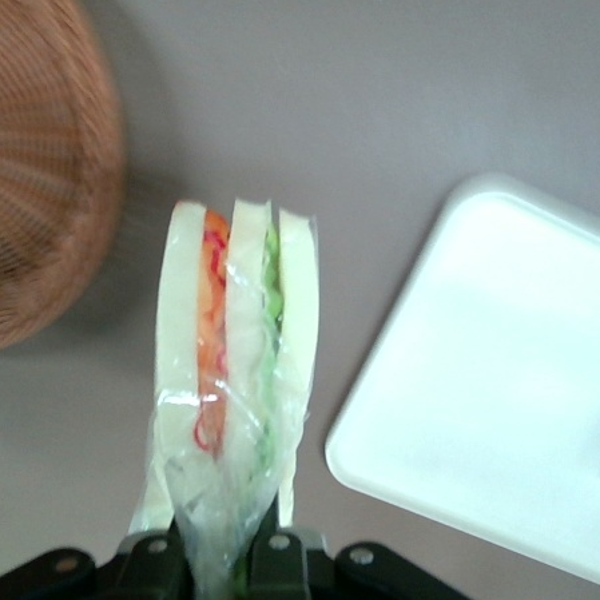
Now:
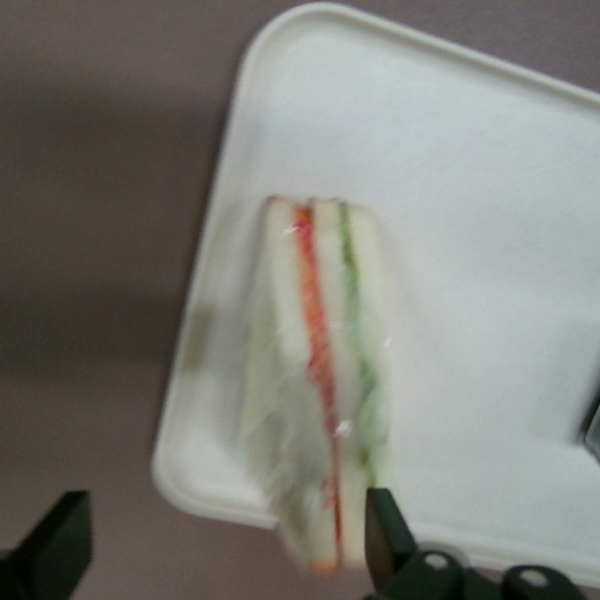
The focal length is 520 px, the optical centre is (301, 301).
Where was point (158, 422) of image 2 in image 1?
[330, 421]
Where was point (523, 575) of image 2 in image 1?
on the gripper
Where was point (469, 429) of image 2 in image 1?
[535, 456]
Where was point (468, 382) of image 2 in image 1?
[540, 423]
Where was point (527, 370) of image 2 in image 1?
[580, 420]
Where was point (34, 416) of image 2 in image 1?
hidden
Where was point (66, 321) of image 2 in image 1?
hidden
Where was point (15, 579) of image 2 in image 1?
on the gripper
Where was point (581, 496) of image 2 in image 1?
out of view
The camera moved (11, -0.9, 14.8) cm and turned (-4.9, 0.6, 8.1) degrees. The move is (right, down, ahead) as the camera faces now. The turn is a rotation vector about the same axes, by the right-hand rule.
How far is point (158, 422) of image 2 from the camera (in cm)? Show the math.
Same point in image 1: (330, 421)
Lens distortion: small
Corrected for the turn = (330, 421) rotated by (4.9, -0.6, -8.1) degrees = (337, 370)
Disparity in x = 337 − 158 = 179 px
Pixels from centre = 337 − 301 = 36 px
Depth = (focal length × move right − pixels from centre × move ahead) / disparity = (520 × 11 − 36 × 14.8) / 179 = (5720 − 532.8) / 179 = 5187.2 / 179 = 29.0 cm
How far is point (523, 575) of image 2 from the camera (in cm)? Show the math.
Same point in image 1: it moves with the camera, so can't triangulate
Depth ≈ 10.3 cm
